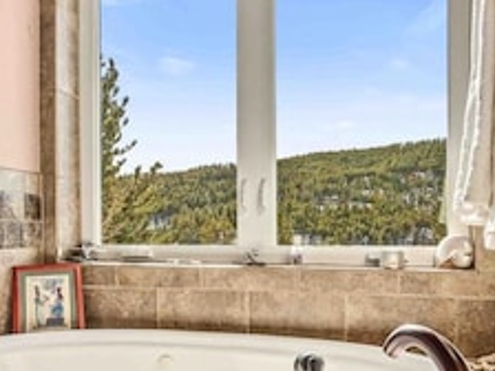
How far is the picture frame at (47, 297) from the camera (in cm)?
239.8
